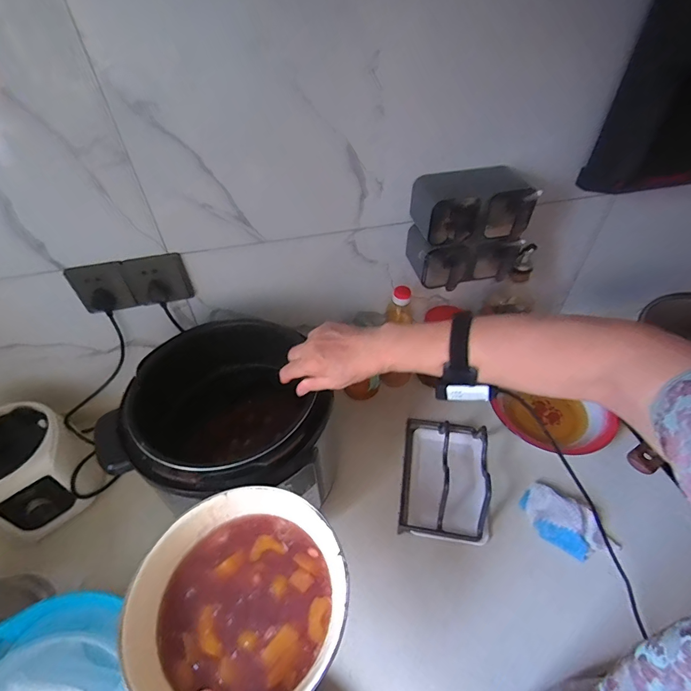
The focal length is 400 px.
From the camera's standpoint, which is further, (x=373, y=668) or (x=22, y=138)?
(x=373, y=668)

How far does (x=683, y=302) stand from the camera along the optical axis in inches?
30.18

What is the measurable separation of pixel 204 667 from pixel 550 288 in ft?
3.181

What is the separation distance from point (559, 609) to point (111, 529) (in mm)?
738

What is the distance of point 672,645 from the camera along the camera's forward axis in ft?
0.769

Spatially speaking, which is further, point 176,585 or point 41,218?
point 41,218

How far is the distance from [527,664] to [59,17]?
96.8 centimetres

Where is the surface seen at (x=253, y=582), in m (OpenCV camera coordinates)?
(-0.095, 0.245, 0.410)

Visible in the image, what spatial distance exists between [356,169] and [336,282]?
0.786ft

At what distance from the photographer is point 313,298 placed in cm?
84.4

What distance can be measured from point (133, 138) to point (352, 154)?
29.3cm

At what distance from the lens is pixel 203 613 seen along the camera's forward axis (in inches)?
15.44

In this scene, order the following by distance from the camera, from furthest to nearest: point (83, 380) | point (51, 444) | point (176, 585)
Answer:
1. point (83, 380)
2. point (51, 444)
3. point (176, 585)

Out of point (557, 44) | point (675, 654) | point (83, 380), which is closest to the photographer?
point (675, 654)

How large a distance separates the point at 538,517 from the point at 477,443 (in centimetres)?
15.8

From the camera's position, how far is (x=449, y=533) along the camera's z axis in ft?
2.082

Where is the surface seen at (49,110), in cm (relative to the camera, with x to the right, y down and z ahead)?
(-35.1, -27.9, 47.2)

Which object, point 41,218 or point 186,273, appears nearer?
point 41,218

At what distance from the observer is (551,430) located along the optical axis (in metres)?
0.805

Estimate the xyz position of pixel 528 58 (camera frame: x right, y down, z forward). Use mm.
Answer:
(233, -366, 506)

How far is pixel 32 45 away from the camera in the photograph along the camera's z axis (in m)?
0.428

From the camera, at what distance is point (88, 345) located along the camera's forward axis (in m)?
0.720

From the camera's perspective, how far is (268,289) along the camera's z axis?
2.786 feet
